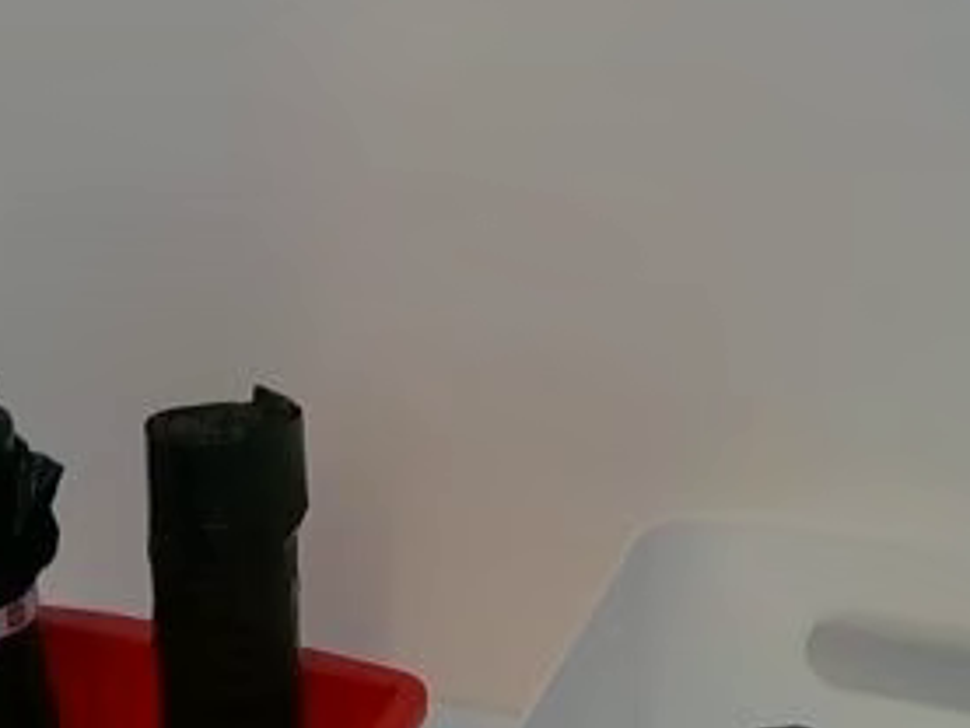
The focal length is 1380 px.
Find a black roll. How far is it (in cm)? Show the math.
Pixel: (229, 498)
Endpoints: (155, 646), (295, 640)
Size in the image = √((295 - 155)² + (646 - 640)²) = 140 px
Real size ≈ 4.3 cm
Depth = focal length · real size / size in the image = 1380 · 4.3 / 140 = 42.4 cm
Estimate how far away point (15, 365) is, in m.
0.580
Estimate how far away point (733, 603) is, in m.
0.470
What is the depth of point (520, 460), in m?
0.521
